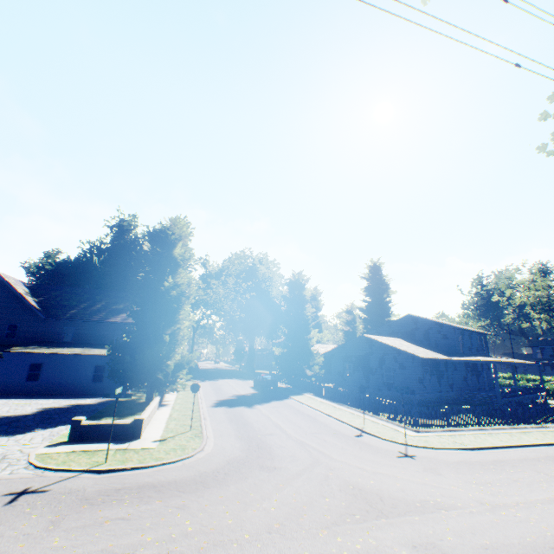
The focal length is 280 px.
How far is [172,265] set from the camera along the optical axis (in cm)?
2411

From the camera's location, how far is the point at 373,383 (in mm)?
29125

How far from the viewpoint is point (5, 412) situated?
55.5ft

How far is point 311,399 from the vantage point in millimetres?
26516

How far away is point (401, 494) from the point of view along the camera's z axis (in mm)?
8578

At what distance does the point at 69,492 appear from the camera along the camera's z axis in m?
7.92

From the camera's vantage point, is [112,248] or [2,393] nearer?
[2,393]

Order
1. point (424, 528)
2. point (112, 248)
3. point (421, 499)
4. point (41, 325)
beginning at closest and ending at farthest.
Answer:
1. point (424, 528)
2. point (421, 499)
3. point (41, 325)
4. point (112, 248)

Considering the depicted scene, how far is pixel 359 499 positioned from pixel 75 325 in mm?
32817

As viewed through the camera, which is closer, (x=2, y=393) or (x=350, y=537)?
(x=350, y=537)

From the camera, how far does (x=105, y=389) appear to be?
25281 mm

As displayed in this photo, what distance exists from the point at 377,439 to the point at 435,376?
707 inches

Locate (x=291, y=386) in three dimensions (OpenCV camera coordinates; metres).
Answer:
(1.92, 14.70, 37.19)

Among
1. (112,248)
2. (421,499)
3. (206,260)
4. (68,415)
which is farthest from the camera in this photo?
(206,260)

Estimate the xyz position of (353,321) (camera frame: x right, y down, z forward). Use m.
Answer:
(18.67, 10.86, 67.50)

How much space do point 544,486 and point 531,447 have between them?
240 inches

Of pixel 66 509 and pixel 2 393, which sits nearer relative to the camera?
pixel 66 509

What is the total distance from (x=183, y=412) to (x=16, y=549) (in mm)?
13396

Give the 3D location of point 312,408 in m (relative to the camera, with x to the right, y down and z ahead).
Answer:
(2.92, 10.65, 22.50)

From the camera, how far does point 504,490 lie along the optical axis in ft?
30.1

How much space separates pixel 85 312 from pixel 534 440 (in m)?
39.6

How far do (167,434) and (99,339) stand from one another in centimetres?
2208

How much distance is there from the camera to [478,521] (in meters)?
7.30
